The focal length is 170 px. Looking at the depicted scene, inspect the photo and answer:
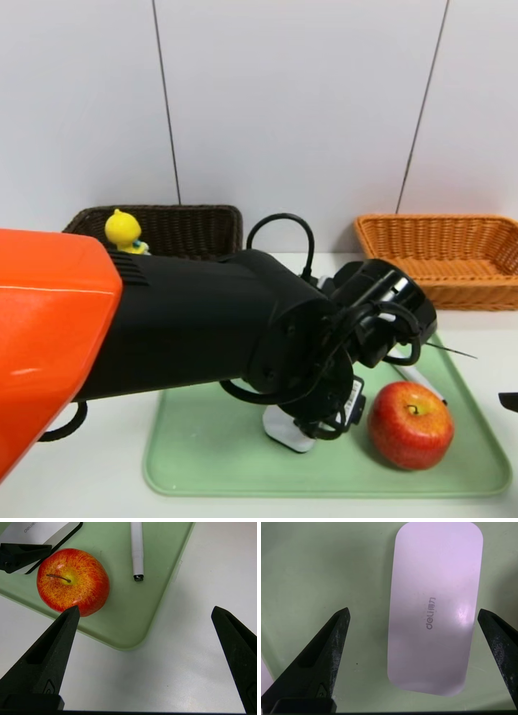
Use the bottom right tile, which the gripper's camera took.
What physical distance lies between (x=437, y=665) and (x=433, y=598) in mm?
46

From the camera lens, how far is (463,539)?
107 millimetres

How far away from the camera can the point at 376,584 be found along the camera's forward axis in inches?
6.27

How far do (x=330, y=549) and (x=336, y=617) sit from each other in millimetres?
90

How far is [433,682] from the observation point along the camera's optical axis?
120 mm

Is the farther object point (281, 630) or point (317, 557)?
point (281, 630)

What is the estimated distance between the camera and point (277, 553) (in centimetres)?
18.2

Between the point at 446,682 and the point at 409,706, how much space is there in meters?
0.066

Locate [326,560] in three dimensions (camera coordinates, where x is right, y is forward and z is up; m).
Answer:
(-0.060, 0.169, 0.055)

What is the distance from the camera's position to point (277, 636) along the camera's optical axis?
0.195 metres

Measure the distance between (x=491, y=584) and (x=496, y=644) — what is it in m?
0.061

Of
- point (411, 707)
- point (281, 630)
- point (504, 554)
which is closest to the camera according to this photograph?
point (504, 554)

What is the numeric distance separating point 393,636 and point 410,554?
0.056 m

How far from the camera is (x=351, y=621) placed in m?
0.170

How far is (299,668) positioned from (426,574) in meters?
0.088

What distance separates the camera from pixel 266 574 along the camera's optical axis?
188mm

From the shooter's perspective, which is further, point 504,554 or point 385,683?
point 385,683

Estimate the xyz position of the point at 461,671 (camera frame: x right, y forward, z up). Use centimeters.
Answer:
(5.0, 11.6, -3.7)

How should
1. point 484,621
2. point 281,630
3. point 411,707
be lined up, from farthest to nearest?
point 281,630
point 411,707
point 484,621

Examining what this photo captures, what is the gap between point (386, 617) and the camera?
0.161m

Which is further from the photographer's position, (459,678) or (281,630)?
(281,630)

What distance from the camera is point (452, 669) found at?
116 mm

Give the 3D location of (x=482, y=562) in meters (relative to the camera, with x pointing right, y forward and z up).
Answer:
(0.075, 0.134, 0.045)
